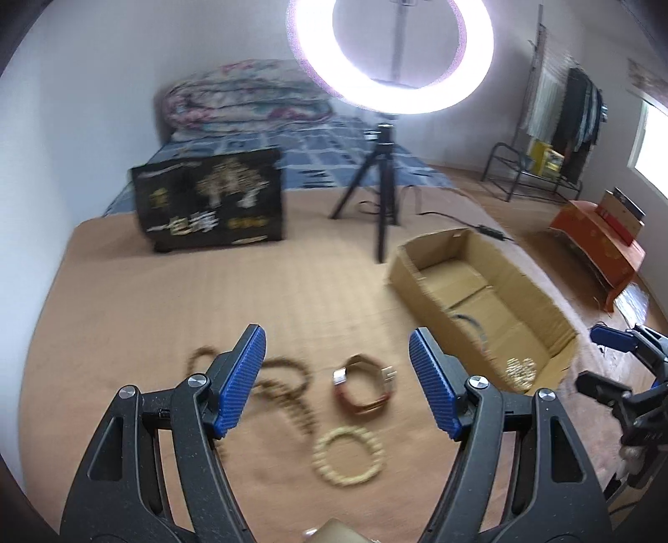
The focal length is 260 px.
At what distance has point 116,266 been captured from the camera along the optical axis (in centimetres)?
30.9

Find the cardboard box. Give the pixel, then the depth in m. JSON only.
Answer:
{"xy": [422, 287], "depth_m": 0.270}

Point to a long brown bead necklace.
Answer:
(287,396)

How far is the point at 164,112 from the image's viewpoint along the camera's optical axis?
708mm

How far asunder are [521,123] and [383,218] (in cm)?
185.8

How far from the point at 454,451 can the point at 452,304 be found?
19.6cm

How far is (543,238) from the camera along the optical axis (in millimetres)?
1249

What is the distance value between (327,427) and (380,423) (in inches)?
2.02

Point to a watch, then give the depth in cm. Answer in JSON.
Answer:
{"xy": [364, 387], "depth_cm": 24.0}

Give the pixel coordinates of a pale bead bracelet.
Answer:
(347, 453)

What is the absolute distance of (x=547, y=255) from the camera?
1.100m

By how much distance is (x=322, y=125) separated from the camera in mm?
1085

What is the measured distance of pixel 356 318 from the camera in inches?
12.01

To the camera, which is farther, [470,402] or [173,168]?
[173,168]

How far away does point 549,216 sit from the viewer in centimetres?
156.0

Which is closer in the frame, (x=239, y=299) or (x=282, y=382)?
(x=282, y=382)

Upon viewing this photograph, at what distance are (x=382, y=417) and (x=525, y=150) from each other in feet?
7.457

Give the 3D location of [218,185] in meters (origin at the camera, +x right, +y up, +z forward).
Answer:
(-0.161, 0.108, 0.320)

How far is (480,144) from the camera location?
5.823 feet

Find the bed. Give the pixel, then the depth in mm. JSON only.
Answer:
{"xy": [208, 316], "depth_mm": 279}

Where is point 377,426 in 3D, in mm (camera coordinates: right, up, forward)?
(41, -157, 209)

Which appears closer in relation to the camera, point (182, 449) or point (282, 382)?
point (182, 449)
